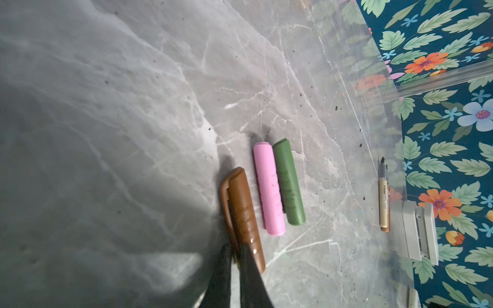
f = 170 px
If the two were slid sideways, each keeping its distance from the camera, until they overlapped in the picture, which of the pink cap at column 262, row 149 or the wallpaper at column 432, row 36 would be on top?
A. the wallpaper B. the pink cap
B
Which side should I shove the wallpaper from, right or left, so it slides out of the frame across the more distant side edge?
A. right B. left
A
Suppose the picture is reflected across a vertical line. Would the pink cap at column 262, row 149 then sit to the left or right of the wallpaper?
A. right B. left
A
If the wallpaper were perfectly sharp in this shot, would any blur on the pink cap at column 262, row 149 come from it being behind the focus or in front of the focus?
A. behind the focus B. in front of the focus
B
